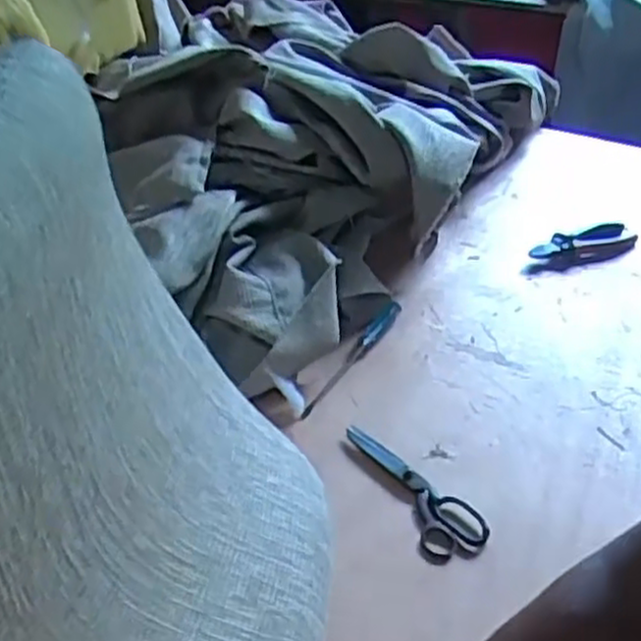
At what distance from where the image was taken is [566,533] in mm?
720

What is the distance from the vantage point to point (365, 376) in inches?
35.30

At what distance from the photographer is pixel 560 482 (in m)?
0.769

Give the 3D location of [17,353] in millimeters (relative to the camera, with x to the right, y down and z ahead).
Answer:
(-152, 17, 396)

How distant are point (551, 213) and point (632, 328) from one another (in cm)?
22.6

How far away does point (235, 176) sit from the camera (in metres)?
1.025

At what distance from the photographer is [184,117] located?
3.631 ft

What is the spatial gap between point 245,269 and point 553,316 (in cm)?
38.7

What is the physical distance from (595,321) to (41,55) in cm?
71.4

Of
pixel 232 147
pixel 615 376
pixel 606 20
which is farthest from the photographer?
pixel 606 20

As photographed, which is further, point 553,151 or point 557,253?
point 553,151

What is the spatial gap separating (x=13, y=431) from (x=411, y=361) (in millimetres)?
591

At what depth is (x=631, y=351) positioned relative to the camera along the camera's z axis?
2.990 ft

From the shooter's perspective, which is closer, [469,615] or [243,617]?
[243,617]

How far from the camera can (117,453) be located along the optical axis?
0.501 metres

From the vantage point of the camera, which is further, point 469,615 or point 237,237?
point 237,237

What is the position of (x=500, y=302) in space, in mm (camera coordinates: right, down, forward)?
(232, -23, 989)

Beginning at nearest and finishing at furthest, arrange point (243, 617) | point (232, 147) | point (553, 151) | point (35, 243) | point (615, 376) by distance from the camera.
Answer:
point (35, 243)
point (243, 617)
point (615, 376)
point (232, 147)
point (553, 151)

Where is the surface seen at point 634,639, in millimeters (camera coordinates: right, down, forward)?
(130, 132, 314)

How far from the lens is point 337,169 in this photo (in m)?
1.026

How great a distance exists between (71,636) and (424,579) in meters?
0.344

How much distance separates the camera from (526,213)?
111.9 centimetres

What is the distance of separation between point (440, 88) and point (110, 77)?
48.8 cm
